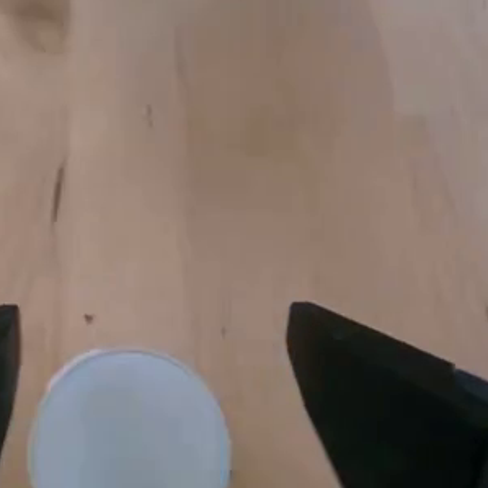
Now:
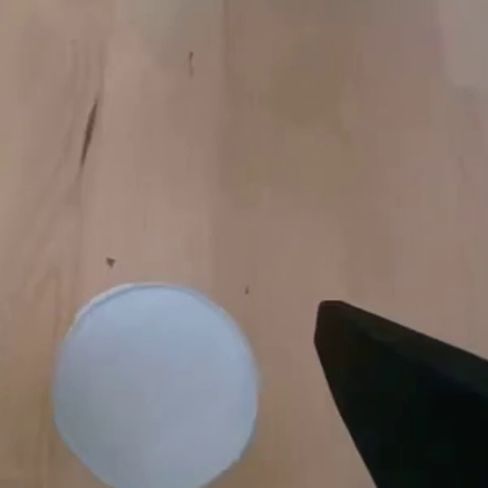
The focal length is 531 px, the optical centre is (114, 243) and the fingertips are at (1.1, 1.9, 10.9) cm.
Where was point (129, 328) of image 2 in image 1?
[105, 386]
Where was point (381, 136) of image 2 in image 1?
[339, 170]
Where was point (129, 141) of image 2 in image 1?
[98, 196]
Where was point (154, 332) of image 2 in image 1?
[127, 392]
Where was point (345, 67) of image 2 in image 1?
[299, 108]
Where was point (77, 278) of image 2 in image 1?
[57, 339]
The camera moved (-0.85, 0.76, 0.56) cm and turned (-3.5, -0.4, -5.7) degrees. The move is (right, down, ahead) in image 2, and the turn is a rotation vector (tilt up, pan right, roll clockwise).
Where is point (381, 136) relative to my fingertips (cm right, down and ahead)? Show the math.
In image 1: (339, 170)
Lens distortion: small
Without the rotation = (339, 170) rotated by (3.5, 0.4, 5.7) degrees = (353, 160)
Parallax in x = 353 - 381 = -28 px
Pixels from centre = 353 - 114 = 239 px
Depth = (focal length * move right - pixels from centre * move ahead) / parallax = (531 * (-0.85) - 239 * 0.56) / (-28) = (-451.35 - 133.84) / (-28) = -585.19 / (-28) = 20.9 cm
Right of the camera = (x - centre x) * depth / focal length = (381 - 114) * 20.9 / 531 = 10.5 cm
Down from the camera = (y - centre y) * depth / focal length = (136 - 243) * 20.9 / 531 = -4.2 cm
Offset = (right, down, depth) - fingertips = (10.5, -4.2, 20.9) - (1.1, 1.9, 10.9) = (9.4, -6.1, 10.0) cm
Between the fingers? no
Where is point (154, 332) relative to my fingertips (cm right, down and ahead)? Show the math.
In image 1: (127, 392)
Lens distortion: small
Without the rotation = (127, 392) rotated by (3.5, 0.4, 5.7) degrees = (117, 358)
Parallax in x = 117 - 154 = -37 px
Pixels from centre = 117 - 114 = 3 px
Depth = (focal length * move right - pixels from centre * move ahead) / parallax = (531 * (-0.85) - 3 * 0.56) / (-37) = (-451.35 - 1.68) / (-37) = -453.03 / (-37) = 12.2 cm
Right of the camera = (x - centre x) * depth / focal length = (154 - 114) * 12.2 / 531 = 0.9 cm
Down from the camera = (y - centre y) * depth / focal length = (332 - 243) * 12.2 / 531 = 2.0 cm
Offset = (right, down, depth) - fingertips = (0.9, 2.0, 12.2) - (1.1, 1.9, 10.9) = (-0.2, 0.1, 1.3) cm
Between the fingers? maybe
